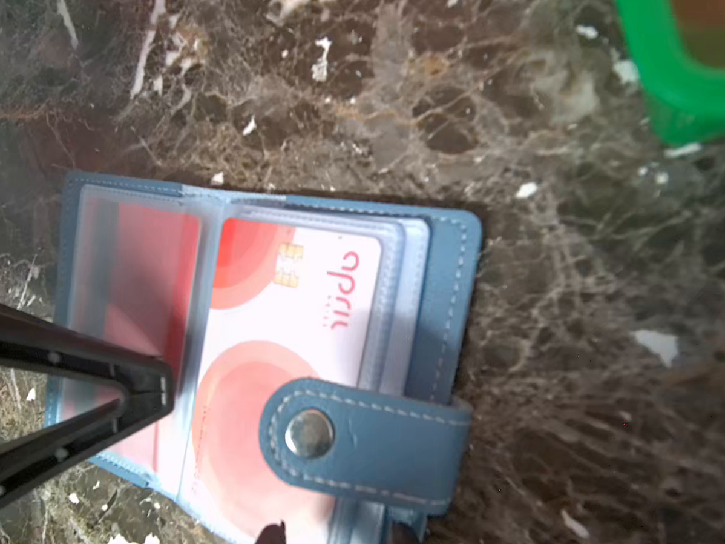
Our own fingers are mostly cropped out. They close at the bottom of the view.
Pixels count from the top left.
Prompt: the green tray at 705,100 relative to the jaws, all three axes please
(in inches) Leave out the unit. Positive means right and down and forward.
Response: [1.9, -3.4, -0.2]

